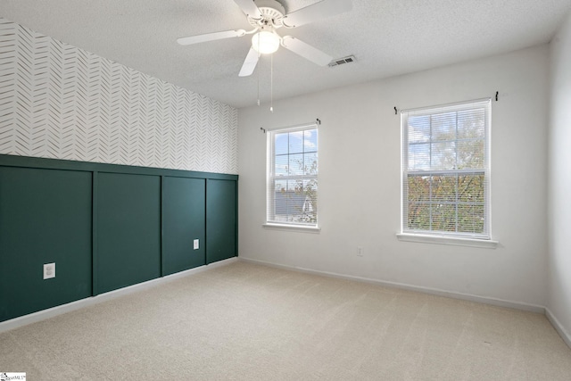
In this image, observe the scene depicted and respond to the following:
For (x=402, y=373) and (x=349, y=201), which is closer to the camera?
(x=402, y=373)

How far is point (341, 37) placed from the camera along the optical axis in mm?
2615

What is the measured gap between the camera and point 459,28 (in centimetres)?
246

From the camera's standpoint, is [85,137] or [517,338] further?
[85,137]

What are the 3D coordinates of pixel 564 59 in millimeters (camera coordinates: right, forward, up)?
(2241, 2334, 1054)

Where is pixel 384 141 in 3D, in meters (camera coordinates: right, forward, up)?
(1.21, 3.53, 0.60)

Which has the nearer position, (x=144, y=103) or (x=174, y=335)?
(x=174, y=335)

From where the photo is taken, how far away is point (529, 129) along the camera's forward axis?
9.13 ft

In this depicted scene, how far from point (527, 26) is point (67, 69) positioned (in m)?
4.14

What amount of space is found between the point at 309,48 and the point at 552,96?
2244 mm

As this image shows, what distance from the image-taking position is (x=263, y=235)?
4555mm

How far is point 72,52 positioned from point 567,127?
4368 millimetres

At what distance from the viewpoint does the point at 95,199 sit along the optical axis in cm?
298

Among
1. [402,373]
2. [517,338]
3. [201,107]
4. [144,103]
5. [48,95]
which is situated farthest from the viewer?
[201,107]

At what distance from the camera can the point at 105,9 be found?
224cm

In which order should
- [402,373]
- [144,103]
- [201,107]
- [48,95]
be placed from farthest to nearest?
[201,107], [144,103], [48,95], [402,373]

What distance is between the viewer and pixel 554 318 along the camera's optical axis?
2.48 metres

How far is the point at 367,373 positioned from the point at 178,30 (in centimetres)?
302

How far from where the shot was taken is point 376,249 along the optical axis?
3.58m

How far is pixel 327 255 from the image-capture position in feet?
13.0

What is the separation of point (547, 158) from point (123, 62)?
4360 mm

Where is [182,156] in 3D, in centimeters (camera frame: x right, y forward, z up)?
(-141, 397, 46)

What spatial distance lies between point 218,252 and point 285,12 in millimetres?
3382
